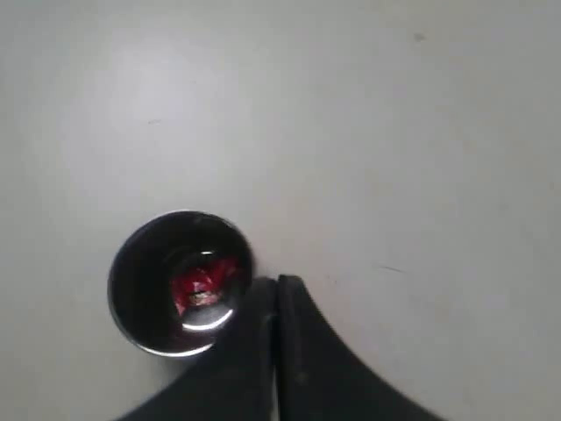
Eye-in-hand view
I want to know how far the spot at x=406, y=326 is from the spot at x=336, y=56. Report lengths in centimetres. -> 19.4 centimetres
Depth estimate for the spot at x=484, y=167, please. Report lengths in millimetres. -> 298 millimetres
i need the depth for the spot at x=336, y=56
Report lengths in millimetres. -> 321 millimetres
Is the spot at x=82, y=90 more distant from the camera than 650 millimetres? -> no
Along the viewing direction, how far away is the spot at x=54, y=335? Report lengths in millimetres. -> 259 millimetres
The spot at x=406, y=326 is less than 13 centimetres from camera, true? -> no
